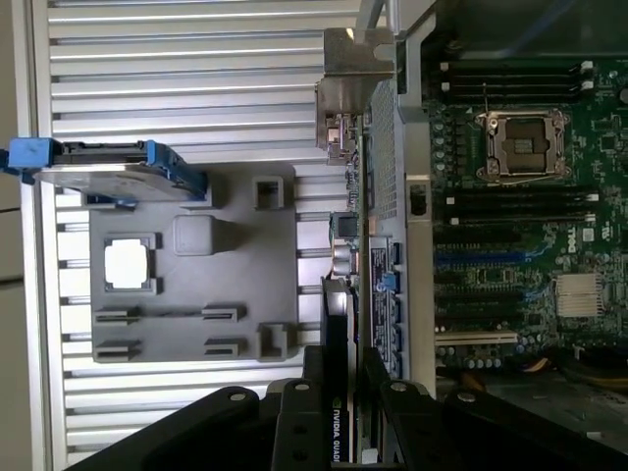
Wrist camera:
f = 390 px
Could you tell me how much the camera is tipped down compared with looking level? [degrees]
89
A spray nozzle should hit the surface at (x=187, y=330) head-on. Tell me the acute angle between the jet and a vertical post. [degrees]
1
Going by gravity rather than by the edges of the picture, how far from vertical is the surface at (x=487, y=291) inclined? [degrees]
86
